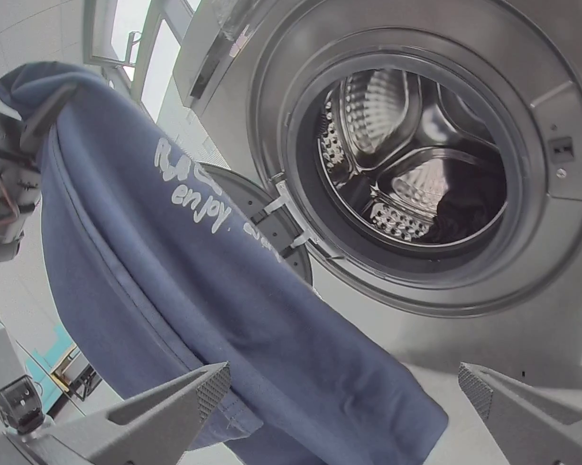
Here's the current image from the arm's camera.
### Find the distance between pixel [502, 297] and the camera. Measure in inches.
9.6 inches

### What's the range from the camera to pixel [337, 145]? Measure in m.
0.601 meters

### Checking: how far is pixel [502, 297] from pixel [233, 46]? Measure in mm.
490 millimeters

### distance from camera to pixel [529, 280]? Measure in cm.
20.2 centimeters

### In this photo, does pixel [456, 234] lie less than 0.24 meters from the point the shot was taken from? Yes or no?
no

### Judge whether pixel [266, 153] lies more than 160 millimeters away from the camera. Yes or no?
yes

